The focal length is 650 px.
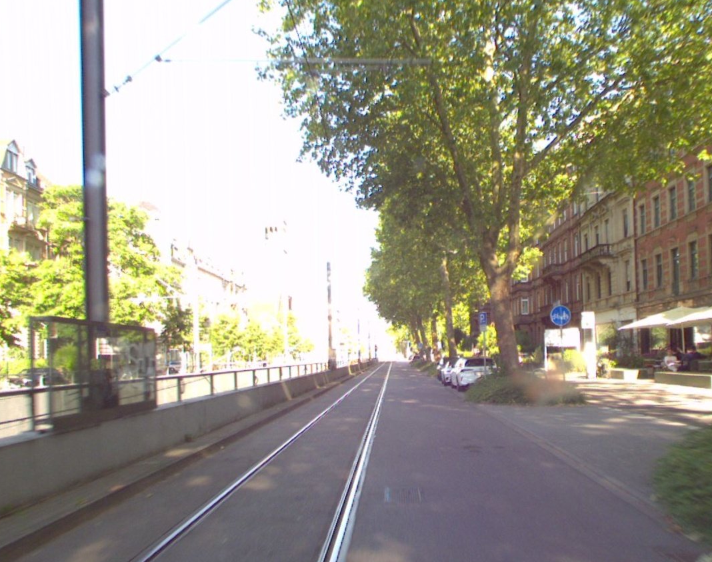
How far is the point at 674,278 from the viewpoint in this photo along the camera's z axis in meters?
36.7

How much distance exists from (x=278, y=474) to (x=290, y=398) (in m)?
13.4

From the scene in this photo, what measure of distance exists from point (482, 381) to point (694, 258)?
1919cm

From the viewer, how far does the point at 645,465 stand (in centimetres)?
804

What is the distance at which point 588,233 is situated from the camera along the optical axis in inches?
2059

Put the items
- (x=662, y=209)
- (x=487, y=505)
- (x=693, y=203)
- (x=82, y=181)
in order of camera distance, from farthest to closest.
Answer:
(x=662, y=209)
(x=693, y=203)
(x=82, y=181)
(x=487, y=505)

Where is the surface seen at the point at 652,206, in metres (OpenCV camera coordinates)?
(18.46, -4.48, 39.92)

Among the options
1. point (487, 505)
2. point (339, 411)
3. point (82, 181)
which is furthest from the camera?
point (339, 411)

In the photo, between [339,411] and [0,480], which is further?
[339,411]

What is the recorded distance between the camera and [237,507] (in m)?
6.44

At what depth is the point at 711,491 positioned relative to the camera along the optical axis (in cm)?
529

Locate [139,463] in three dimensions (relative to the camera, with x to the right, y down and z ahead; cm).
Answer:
(-280, 236, 834)

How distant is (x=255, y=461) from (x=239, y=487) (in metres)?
2.03

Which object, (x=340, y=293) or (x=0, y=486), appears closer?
(x=0, y=486)

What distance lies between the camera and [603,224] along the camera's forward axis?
48.2 meters

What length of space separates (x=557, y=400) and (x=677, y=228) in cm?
2362

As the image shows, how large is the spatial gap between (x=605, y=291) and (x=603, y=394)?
101 feet

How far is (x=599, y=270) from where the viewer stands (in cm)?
4978

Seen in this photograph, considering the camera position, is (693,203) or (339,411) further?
(693,203)

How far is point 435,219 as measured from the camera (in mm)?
24715

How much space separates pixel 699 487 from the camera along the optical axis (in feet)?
17.6

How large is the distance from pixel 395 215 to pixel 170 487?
20.4 metres

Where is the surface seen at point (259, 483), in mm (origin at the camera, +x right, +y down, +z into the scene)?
(-1140, 2402, 7569)
